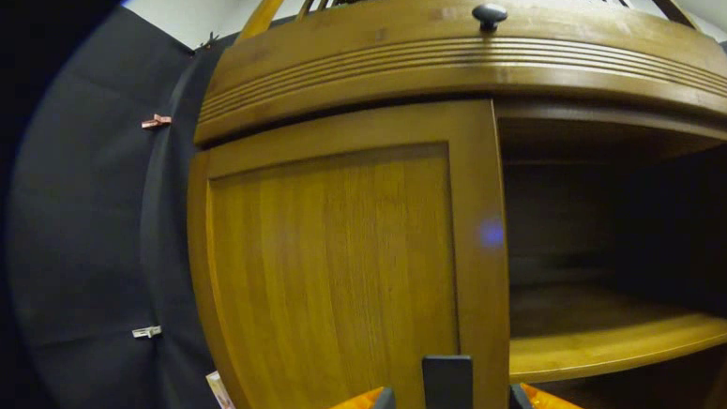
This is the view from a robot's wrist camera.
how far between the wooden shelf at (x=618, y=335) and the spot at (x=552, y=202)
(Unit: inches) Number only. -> 12.8
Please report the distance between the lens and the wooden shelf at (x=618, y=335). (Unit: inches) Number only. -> 7.1
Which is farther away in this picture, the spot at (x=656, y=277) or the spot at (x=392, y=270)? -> spot at (x=656, y=277)
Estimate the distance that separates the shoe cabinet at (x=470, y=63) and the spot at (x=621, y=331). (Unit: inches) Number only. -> 12.3
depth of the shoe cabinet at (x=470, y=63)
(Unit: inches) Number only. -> 7.4
